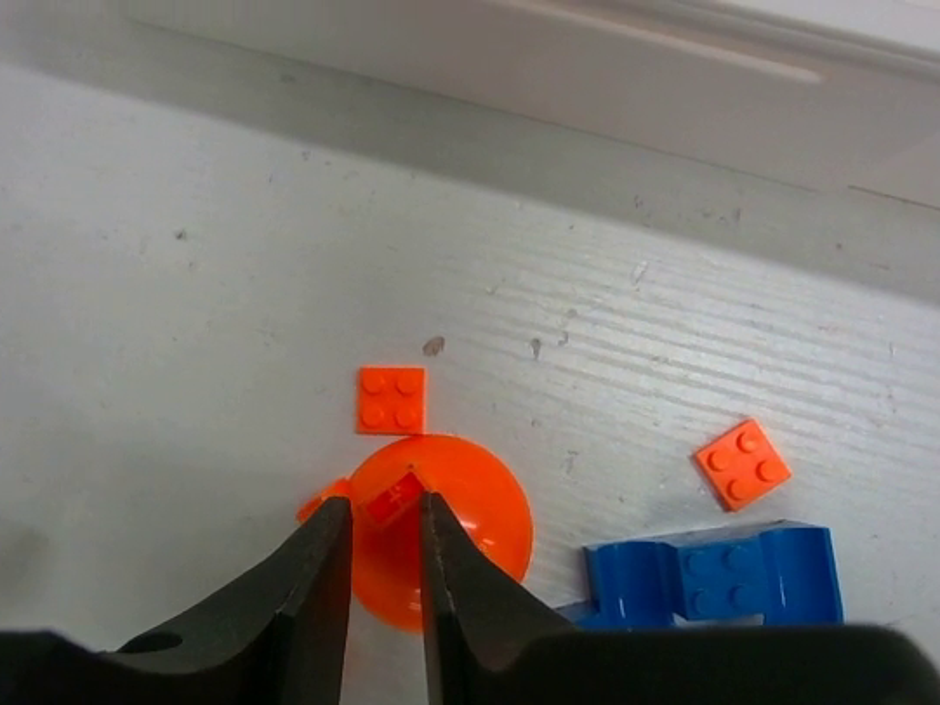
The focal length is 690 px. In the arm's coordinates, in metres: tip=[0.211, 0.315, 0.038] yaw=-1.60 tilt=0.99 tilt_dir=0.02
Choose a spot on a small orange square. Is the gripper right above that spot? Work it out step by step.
Small orange square: at (742, 464)
Going straight down, the gripper lands at: (389, 509)
Offset right in the picture ≈ 0.082 m
Offset up in the picture ≈ 0.009 m
Picture right, in the arm's axes = (cos(yaw), sin(yaw)) = (cos(-1.60), sin(-1.60)) = (-0.029, -1.000)
Picture up, in the arm's axes = (-sin(yaw), cos(yaw)) = (1.000, -0.029)
Move = offset right × picture right + offset up × picture up = 0.082 × (-0.029, -1.000) + 0.009 × (1.000, -0.029) = (0.007, -0.082) m
New position = tip + move = (0.211, 0.315) + (0.007, -0.082) = (0.218, 0.233) m
Distance to move = √(0.007² + (-0.082)²) = 0.082 m
Lined up (within 0.02 m)? 0.082 ≥ 0.02, so no
